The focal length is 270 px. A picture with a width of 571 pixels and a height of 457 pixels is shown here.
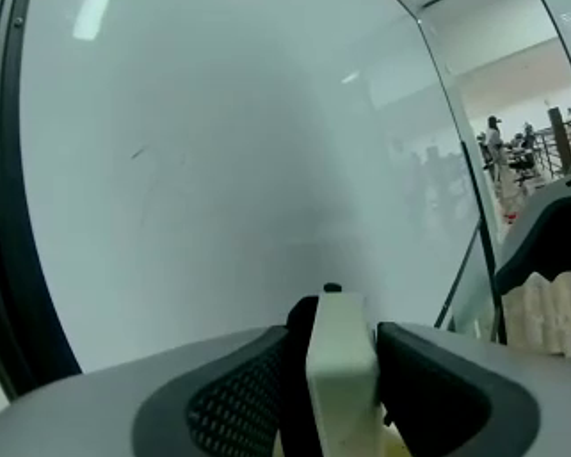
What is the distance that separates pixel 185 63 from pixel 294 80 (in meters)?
0.126

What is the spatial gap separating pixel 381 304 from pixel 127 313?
0.892ft

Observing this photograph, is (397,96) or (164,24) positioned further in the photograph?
(397,96)

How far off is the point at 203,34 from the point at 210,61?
2.8 cm

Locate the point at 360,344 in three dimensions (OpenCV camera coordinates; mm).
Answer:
(25, 41, 88)

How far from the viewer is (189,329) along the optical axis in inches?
6.57

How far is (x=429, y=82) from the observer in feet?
2.402

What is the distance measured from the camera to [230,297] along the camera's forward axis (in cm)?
18.9

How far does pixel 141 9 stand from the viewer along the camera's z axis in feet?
0.524

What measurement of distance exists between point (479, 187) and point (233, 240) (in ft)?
3.728

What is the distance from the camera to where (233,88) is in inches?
8.38

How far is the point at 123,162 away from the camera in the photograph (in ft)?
0.501

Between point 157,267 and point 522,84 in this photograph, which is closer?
point 157,267

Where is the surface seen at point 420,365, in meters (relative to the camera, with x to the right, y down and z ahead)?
(0.038, 0.041, 0.069)

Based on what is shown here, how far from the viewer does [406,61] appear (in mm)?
590

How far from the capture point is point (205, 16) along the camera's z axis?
0.198 m

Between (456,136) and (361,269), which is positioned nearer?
(361,269)
